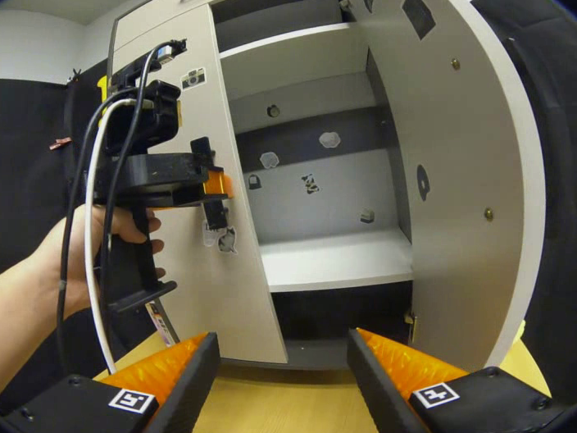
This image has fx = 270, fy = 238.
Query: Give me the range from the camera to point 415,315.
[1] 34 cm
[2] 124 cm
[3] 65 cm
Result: 1
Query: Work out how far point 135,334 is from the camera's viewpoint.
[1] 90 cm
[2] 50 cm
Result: 1
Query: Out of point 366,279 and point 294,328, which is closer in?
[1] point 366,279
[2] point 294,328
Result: 1
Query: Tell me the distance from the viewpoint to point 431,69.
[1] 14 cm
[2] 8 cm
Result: 1
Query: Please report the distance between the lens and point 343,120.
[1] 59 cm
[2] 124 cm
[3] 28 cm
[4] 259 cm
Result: 1
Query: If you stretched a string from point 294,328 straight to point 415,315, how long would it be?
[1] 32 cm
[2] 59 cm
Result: 1
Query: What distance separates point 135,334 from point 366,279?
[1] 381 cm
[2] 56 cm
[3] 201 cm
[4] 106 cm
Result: 4
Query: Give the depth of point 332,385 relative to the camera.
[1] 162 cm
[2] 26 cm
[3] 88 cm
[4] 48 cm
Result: 4
